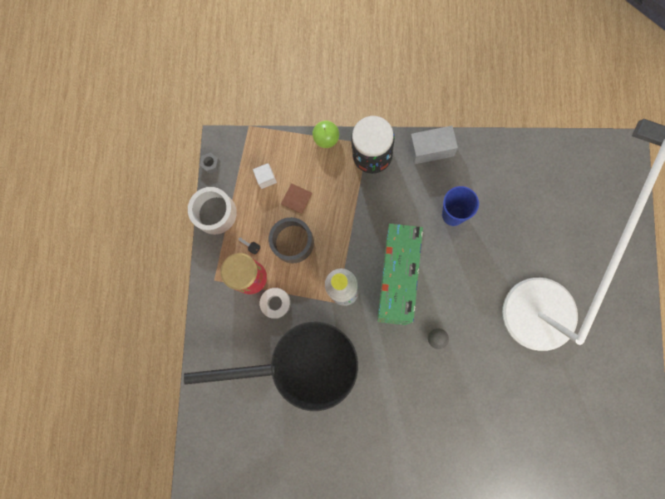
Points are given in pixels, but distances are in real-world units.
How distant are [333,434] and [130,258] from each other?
120.3cm

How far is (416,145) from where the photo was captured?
43.98 inches

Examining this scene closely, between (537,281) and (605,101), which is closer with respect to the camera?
(537,281)

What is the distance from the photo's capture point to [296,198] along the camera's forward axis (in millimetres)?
1166

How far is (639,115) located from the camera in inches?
74.84

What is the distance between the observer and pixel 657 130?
0.796 meters

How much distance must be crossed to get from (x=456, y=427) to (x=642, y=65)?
1.623 meters

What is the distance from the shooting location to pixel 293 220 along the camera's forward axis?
3.649 ft

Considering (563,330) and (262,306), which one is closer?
(563,330)

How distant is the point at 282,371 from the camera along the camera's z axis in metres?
1.102

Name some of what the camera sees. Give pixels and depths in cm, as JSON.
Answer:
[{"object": "bottle", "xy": [342, 287], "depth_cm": 93.7}, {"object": "block", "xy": [433, 145], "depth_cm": 111.5}]

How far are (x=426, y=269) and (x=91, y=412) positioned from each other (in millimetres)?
1397

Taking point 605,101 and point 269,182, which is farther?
point 605,101

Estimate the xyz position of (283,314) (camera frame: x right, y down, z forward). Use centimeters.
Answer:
(-10.5, 13.8, 110.9)

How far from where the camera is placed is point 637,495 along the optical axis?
1.018 metres

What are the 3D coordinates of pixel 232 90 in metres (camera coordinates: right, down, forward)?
(-0.390, -0.619, 2.033)

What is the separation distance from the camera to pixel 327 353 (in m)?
1.103

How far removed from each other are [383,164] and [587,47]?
1.323m
